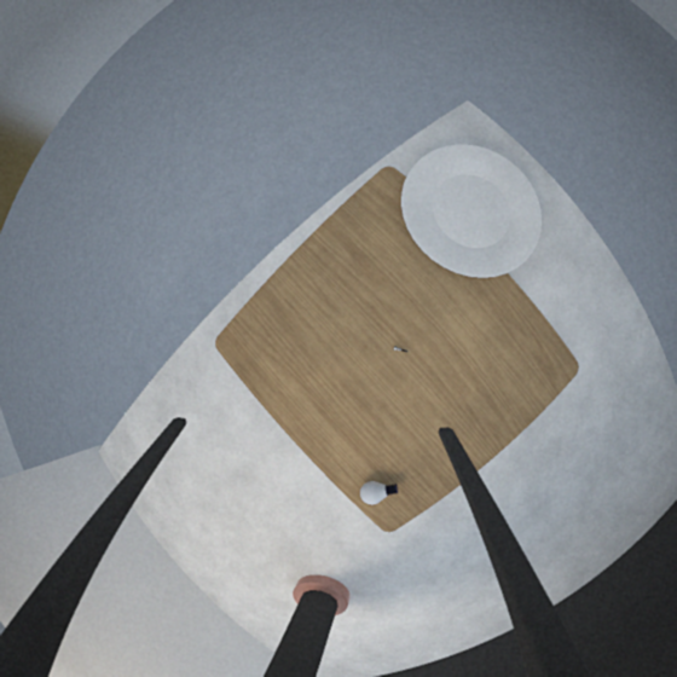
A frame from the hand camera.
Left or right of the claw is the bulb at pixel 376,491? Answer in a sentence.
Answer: With the gripper as reference, the bulb at pixel 376,491 sits to the right.
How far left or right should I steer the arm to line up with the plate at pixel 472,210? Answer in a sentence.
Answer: The TCP must translate sideways to align with the plate at pixel 472,210, by 16.8cm to the right.
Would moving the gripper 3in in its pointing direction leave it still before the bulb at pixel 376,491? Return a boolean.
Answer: true
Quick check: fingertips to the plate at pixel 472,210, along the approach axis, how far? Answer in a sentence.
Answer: To be level with the plate at pixel 472,210, the gripper must still advance 25.7cm.
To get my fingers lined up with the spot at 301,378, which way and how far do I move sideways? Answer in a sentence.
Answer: In the left-right direction, the spot at 301,378 is displaced from the claw by 3.4cm to the left.
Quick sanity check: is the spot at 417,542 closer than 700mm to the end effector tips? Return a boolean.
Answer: true
